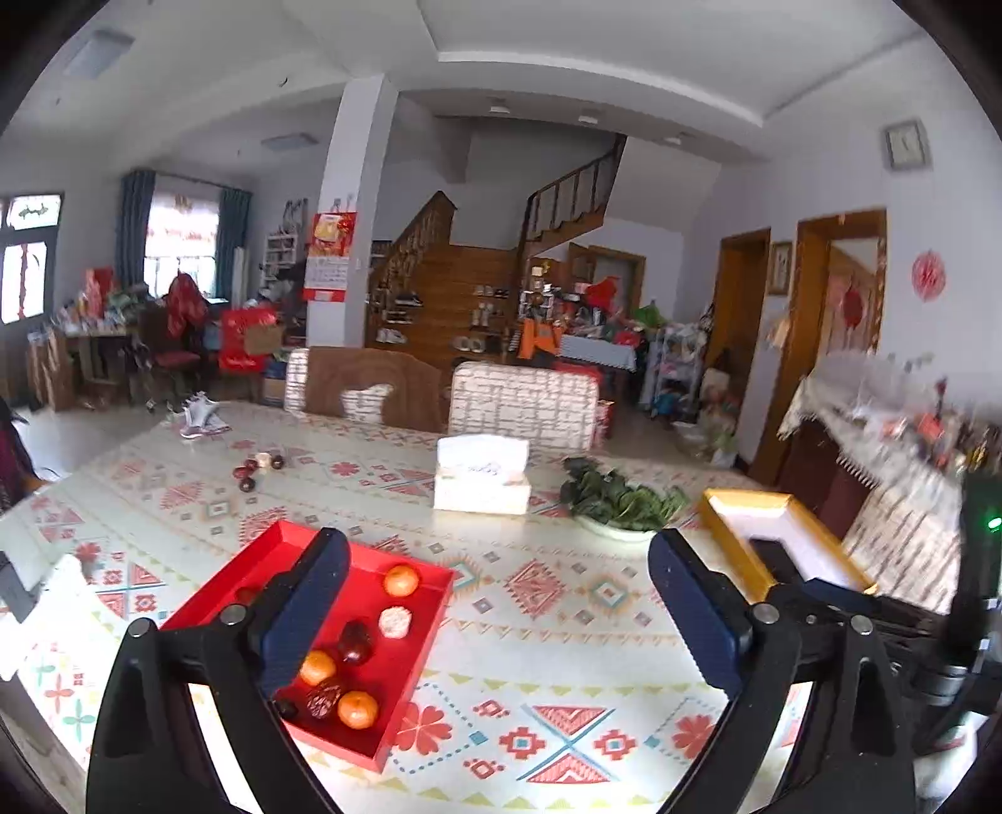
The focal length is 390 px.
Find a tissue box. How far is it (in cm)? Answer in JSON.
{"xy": [483, 476], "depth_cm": 56.3}
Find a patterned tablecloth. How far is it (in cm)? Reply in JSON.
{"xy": [552, 633], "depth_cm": 36.0}
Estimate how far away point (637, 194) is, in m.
3.97
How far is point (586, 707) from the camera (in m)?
0.27
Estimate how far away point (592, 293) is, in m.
3.16
